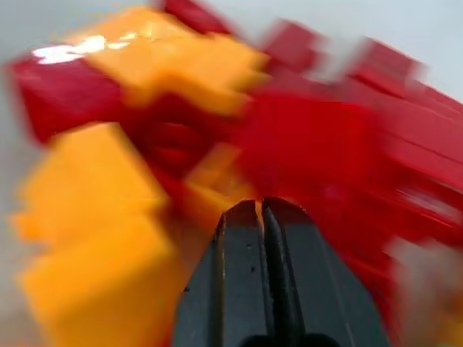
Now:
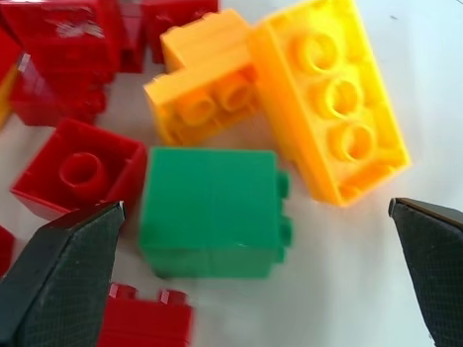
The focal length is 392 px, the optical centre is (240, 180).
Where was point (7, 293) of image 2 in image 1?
on the gripper
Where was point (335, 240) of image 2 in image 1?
out of view
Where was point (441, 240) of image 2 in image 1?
on the gripper
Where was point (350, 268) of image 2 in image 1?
out of view
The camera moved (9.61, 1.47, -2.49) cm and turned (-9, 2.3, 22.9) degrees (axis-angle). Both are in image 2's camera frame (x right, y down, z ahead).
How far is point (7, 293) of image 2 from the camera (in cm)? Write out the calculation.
In image 1: it moves with the camera, so can't triangulate
Depth ≈ 6.0 cm
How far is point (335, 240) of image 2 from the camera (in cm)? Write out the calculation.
In image 1: out of view, so can't triangulate
Depth ≈ 13.1 cm
